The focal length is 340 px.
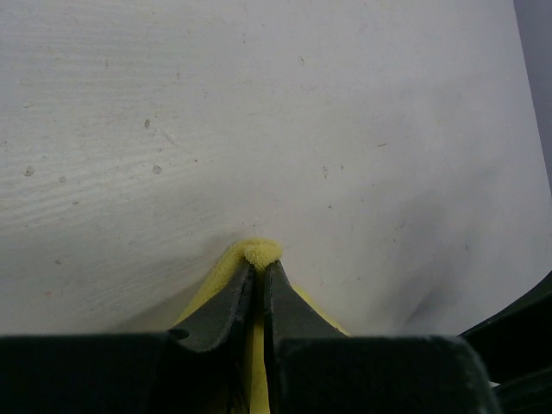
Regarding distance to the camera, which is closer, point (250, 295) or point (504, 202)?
point (250, 295)

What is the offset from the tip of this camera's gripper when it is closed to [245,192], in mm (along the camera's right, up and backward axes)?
(-9, 32, -11)

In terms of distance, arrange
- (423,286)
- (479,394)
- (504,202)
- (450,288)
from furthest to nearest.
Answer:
(504,202) → (450,288) → (423,286) → (479,394)

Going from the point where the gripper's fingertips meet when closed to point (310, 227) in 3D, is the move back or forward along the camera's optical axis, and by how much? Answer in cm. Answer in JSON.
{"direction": "forward", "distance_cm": 3.6}

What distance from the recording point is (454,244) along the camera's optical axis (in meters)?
0.288

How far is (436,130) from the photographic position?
0.287 meters

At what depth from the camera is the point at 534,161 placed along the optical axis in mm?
459

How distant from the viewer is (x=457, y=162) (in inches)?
12.08

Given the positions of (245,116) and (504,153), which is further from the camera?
(504,153)

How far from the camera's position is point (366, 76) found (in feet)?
0.754

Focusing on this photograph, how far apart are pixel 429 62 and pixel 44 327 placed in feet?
1.063

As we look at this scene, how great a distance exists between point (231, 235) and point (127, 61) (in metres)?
0.082

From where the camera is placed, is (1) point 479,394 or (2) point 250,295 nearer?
(1) point 479,394

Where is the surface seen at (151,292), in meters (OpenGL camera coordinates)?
(-0.050, -0.032, -0.129)

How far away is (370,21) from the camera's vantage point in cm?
24.0

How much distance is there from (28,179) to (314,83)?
150mm

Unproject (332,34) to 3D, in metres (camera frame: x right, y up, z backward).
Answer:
(0.032, 0.111, -0.212)

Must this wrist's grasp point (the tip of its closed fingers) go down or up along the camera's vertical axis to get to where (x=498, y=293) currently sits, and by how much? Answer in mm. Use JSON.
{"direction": "down", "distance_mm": 61}

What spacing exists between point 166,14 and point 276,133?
72 mm

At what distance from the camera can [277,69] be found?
0.180 m

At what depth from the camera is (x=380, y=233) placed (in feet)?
0.731

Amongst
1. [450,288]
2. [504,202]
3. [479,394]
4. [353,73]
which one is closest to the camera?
[479,394]

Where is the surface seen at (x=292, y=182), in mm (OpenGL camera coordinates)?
(6, 15, -179)

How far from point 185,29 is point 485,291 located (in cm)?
33.3

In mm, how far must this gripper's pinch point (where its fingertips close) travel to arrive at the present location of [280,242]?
24

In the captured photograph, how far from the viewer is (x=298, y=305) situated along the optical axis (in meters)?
0.093

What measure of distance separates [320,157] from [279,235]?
54 mm
